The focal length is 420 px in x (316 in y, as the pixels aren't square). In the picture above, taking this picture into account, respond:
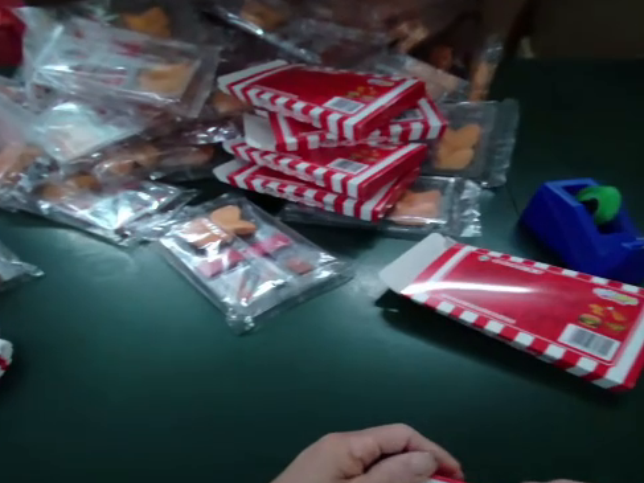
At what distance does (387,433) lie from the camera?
0.208 metres

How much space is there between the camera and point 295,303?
0.403m

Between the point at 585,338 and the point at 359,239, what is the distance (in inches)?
10.27

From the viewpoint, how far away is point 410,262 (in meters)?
0.427

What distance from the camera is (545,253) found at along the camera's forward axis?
47.5 centimetres

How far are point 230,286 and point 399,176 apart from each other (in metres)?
0.264

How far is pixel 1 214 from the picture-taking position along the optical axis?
545mm

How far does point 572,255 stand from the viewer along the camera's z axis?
1.440 feet

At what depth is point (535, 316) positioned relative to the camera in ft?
1.161

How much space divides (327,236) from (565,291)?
25.4cm

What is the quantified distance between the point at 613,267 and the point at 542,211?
0.115m

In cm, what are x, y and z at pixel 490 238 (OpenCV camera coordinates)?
(20.9, -0.1, 53.4)

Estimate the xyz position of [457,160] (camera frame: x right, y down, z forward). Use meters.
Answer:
(0.180, -0.136, 0.604)

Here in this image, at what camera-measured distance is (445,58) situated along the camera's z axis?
31.94 inches

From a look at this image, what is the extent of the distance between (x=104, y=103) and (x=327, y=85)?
1.019 feet

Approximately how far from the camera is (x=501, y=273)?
405 mm

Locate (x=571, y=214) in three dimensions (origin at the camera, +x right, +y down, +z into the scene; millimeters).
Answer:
(254, -32, 449)

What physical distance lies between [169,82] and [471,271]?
48.7cm
